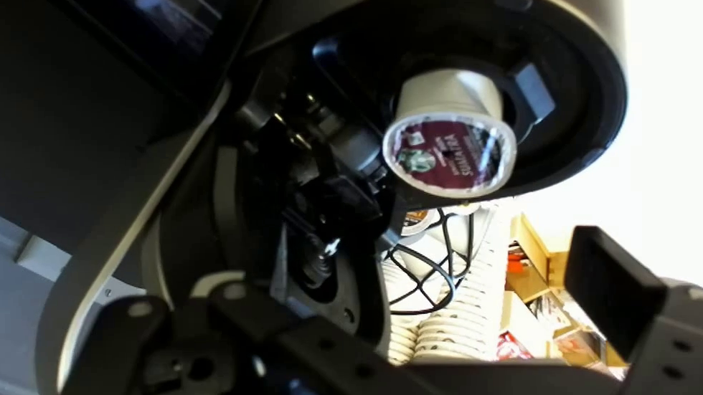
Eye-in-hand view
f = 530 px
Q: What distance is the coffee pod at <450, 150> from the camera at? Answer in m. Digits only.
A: 0.194
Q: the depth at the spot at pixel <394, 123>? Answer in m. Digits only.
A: 0.191
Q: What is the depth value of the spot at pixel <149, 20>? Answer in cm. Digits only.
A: 17.3
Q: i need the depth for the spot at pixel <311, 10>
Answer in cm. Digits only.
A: 18.5
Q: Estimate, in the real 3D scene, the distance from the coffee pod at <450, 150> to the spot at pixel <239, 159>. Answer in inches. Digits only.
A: 3.1
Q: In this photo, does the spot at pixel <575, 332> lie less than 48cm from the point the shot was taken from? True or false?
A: False.
